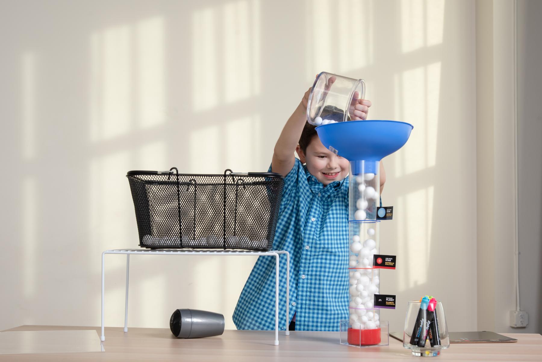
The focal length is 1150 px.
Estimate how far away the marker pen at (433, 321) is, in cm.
290.2
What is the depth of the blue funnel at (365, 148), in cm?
295.8
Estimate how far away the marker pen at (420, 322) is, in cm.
290.0
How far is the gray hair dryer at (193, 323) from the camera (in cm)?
308.0
